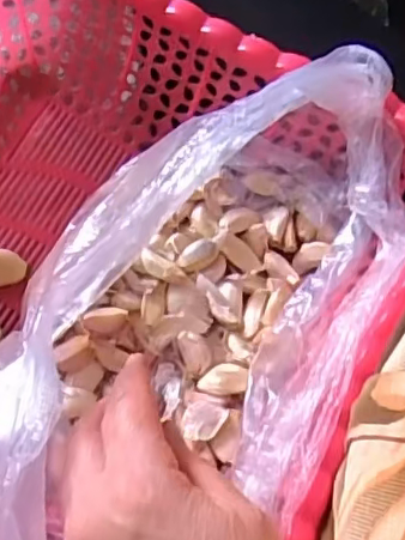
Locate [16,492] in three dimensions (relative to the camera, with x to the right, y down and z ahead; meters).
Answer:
(-0.069, 0.081, 0.254)

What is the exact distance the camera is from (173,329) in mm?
392

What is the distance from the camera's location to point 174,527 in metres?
0.225

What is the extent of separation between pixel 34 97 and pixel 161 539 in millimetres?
315

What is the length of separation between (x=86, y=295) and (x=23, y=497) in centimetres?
8.4

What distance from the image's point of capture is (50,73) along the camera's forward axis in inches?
17.52

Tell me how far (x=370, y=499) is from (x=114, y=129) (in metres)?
0.286

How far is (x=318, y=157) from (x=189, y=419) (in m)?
0.169

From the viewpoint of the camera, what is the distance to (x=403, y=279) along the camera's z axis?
0.346 m

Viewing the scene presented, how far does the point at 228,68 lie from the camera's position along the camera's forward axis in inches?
15.22

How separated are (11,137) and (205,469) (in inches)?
10.40

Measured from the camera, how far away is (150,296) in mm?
396

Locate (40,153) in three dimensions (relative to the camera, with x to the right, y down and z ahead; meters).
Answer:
(-0.105, -0.075, 0.432)

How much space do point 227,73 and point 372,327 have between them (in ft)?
0.531

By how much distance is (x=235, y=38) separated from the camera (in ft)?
1.220

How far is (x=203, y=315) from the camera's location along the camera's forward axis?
0.402m

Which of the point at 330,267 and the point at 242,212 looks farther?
the point at 242,212

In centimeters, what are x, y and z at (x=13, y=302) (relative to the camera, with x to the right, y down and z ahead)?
(-11.3, 1.9, 40.3)

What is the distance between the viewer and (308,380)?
33.7 cm
